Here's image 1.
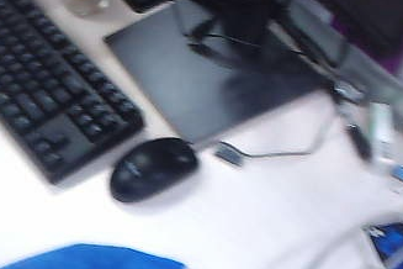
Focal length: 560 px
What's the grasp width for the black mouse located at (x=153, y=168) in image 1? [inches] 2.4in
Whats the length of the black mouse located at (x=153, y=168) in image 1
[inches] 4.3in
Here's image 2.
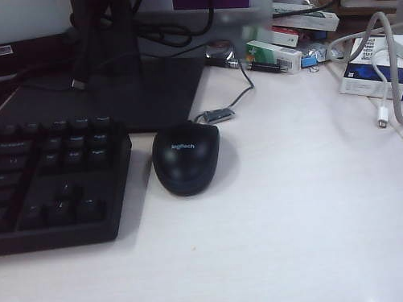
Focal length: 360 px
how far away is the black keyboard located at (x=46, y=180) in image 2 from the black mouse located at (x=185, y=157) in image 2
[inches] 4.5in
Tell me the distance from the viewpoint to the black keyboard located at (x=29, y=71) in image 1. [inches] 27.8in
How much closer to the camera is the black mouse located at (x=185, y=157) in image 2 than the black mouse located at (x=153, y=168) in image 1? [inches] 12.2in
